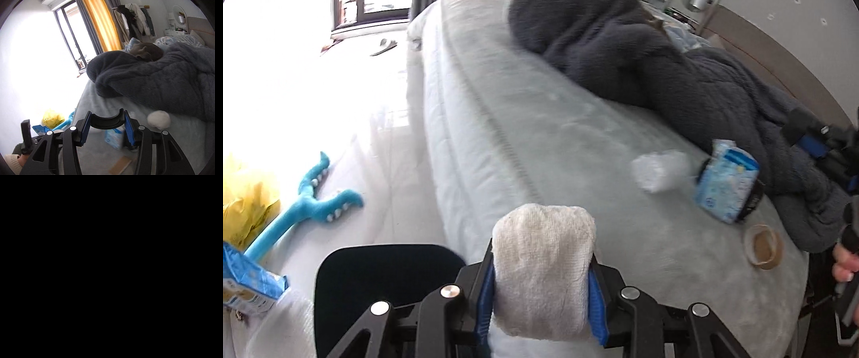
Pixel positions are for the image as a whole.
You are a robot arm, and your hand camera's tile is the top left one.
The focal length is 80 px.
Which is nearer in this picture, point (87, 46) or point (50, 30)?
point (50, 30)

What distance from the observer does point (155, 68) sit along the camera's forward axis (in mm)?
269

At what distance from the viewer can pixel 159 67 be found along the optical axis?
0.26 metres

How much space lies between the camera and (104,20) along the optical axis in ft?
4.35

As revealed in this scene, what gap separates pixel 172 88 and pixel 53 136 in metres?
0.29

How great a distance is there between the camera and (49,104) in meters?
1.07

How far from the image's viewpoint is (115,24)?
1.31 meters

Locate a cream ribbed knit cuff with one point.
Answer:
[12,160]

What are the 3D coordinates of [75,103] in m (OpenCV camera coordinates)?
(-0.500, 0.193, 1.212)

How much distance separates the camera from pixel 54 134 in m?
0.07

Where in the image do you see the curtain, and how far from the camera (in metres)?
(102, 25), 1.375 metres

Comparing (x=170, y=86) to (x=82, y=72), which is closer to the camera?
(x=170, y=86)

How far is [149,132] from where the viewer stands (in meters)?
0.07

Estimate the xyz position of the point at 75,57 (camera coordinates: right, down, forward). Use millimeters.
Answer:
(-929, -965, 2151)

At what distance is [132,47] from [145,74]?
0.37m

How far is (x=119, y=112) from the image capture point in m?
0.11

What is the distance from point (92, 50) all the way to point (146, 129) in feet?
7.84

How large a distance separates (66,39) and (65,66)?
87.4cm

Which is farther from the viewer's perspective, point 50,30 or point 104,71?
point 50,30
